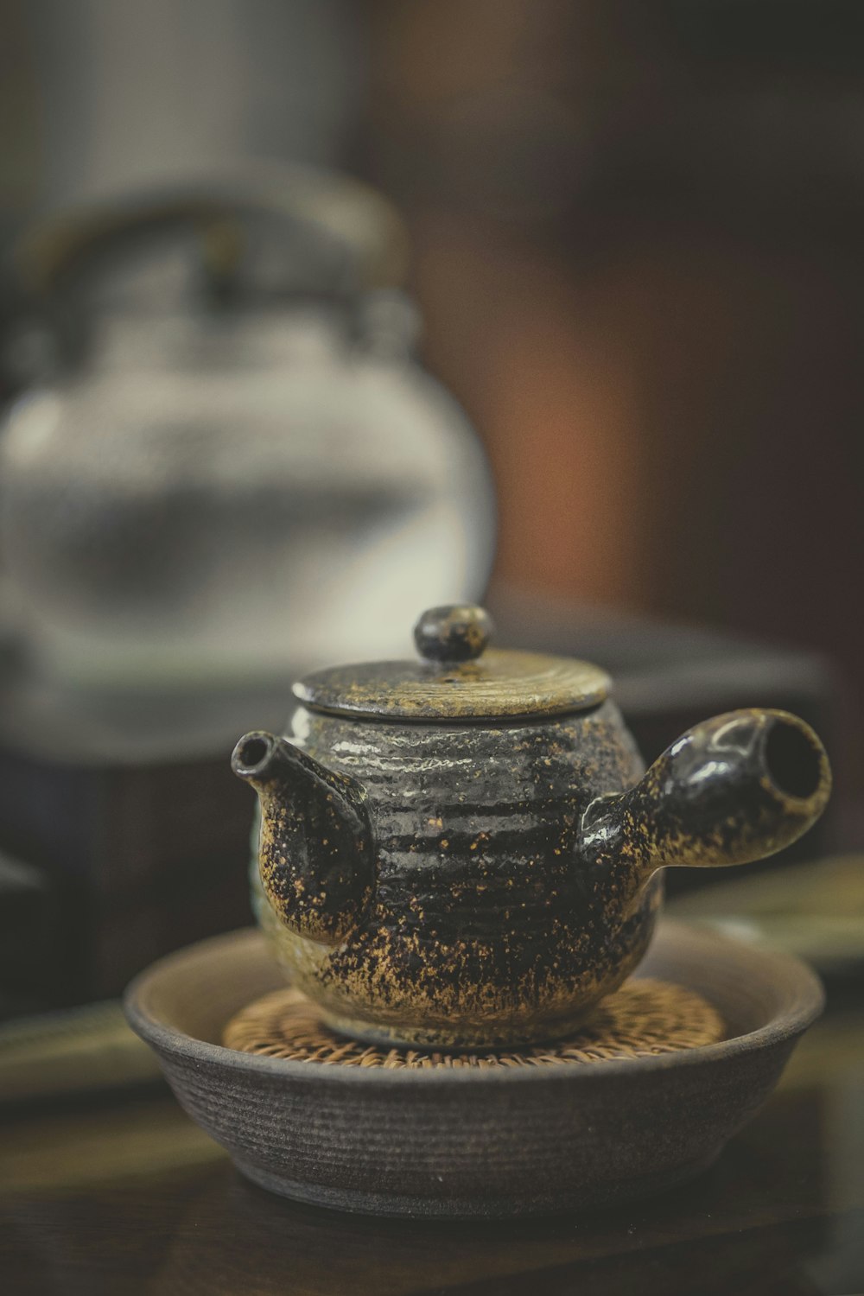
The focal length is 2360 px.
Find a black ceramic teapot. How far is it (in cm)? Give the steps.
Pixel: (496, 835)
Edges: (263, 876), (828, 772)
Size in the image = √((828 - 263)² + (876 - 772)²) = 574 px
True size ≈ 11.6 cm
Distance from the camera = focal length · true size / size in the image = 2360 · 11.6 / 574 = 47.7 cm
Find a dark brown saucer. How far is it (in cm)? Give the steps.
Pixel: (473, 1108)
Edges: (183, 1098), (778, 1077)
Size in the image = √((778 - 183)² + (1098 - 1077)²) = 595 px
True size ≈ 11.6 cm
Distance from the camera = focal length · true size / size in the image = 2360 · 11.6 / 595 = 46.0 cm
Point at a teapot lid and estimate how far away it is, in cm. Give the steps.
Pixel: (454, 676)
Edges: (295, 684), (605, 674)
Size in the image = √((605 - 295)² + (684 - 674)²) = 310 px
True size ≈ 6.5 cm
Distance from the camera = focal length · true size / size in the image = 2360 · 6.5 / 310 = 49.5 cm
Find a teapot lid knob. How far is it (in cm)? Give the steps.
Pixel: (454, 632)
Edges: (415, 639), (493, 626)
Size in the image = √((493 - 415)² + (639 - 626)²) = 79 px
True size ≈ 1.7 cm
Distance from the camera = focal length · true size / size in the image = 2360 · 1.7 / 79 = 50.8 cm
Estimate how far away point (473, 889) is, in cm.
47.1
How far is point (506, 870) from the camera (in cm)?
47.2
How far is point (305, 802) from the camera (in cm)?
46.3
